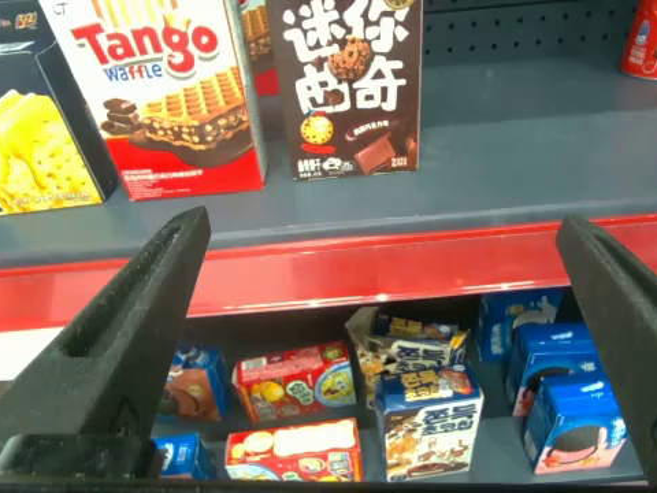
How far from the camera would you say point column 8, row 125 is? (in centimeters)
29.2 centimeters.
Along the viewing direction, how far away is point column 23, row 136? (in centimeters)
29.7 centimeters.
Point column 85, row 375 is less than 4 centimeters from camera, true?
No.
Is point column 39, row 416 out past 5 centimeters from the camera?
Yes.
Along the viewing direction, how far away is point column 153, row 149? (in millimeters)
303 millimeters.
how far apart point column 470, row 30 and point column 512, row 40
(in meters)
0.047 meters.
